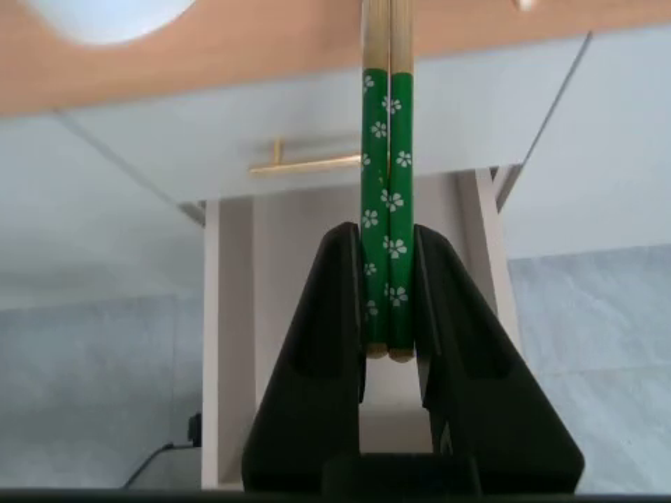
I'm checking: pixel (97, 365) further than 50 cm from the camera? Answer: Yes
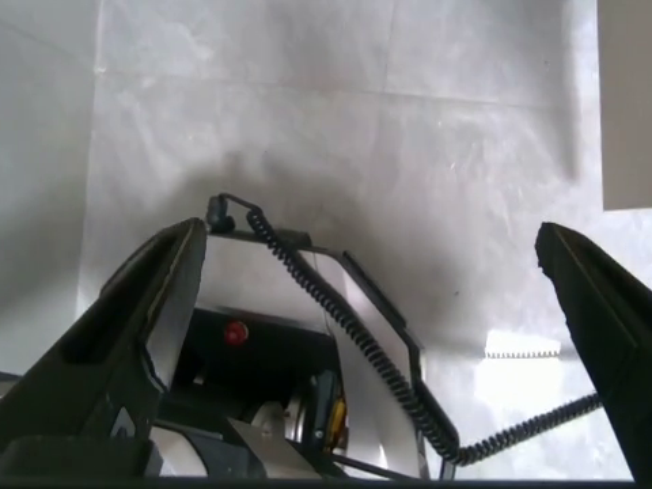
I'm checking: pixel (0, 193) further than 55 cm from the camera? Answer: Yes
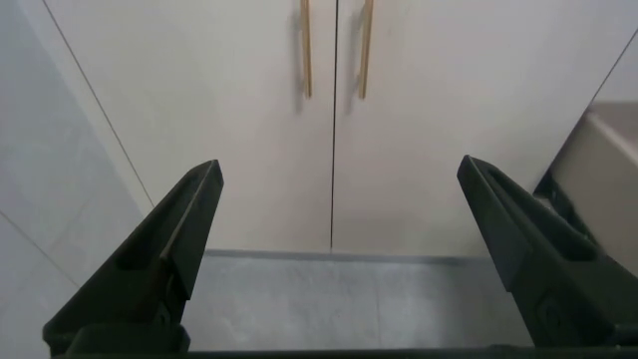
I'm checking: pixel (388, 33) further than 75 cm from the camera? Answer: No
